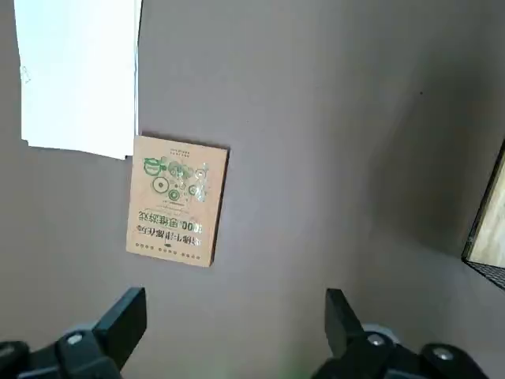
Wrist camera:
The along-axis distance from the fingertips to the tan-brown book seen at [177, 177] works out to 16.4 inches.
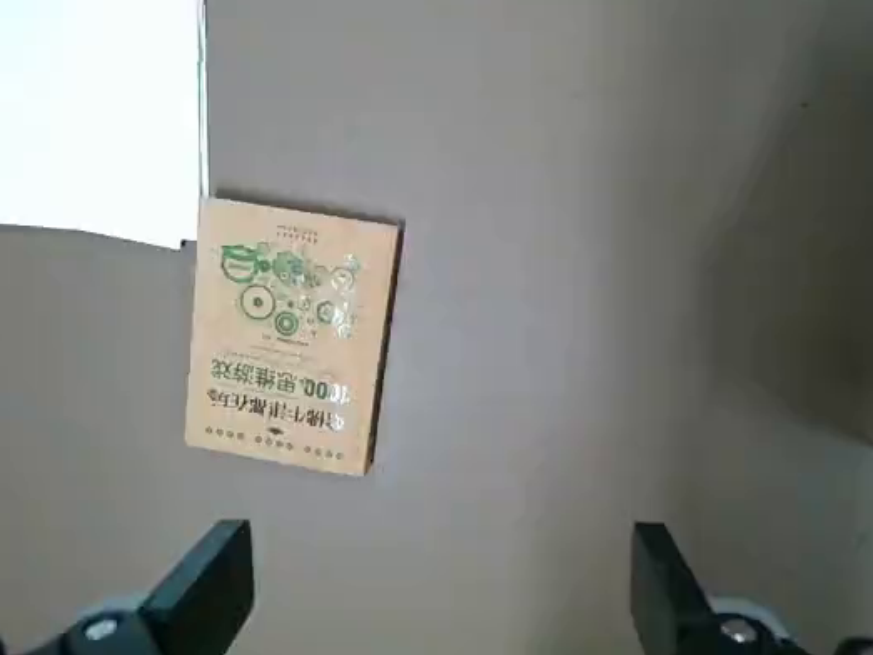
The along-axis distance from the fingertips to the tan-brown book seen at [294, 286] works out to 16.2 inches.
